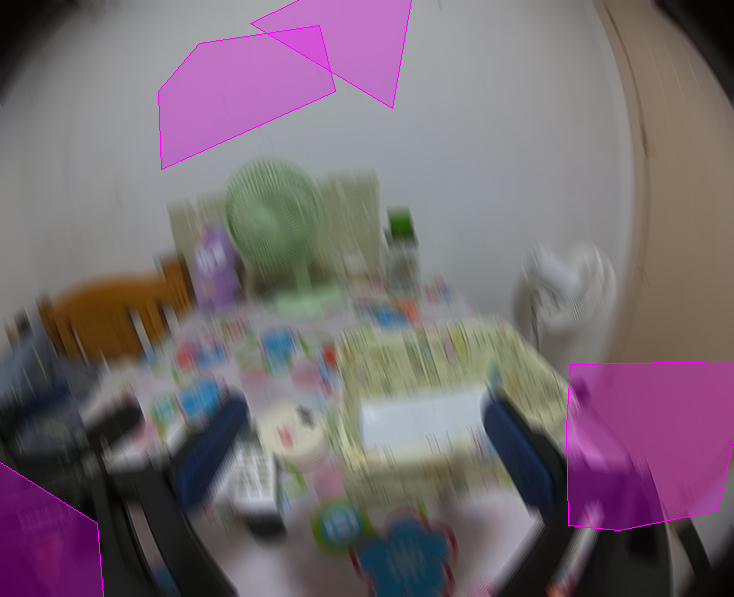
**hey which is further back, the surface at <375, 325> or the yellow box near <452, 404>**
surface at <375, 325>

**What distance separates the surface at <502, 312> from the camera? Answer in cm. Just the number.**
85.2

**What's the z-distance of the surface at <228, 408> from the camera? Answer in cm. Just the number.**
9.1

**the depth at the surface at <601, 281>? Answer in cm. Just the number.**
52.0

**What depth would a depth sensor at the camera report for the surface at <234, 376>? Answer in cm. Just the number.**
40.5

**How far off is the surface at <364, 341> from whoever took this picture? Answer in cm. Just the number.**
29.3

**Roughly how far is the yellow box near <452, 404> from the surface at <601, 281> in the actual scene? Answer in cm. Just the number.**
56.5

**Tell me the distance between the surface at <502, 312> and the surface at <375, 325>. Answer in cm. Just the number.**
54.3

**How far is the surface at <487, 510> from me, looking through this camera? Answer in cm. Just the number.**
19.1

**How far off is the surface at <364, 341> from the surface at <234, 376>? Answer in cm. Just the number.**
24.3

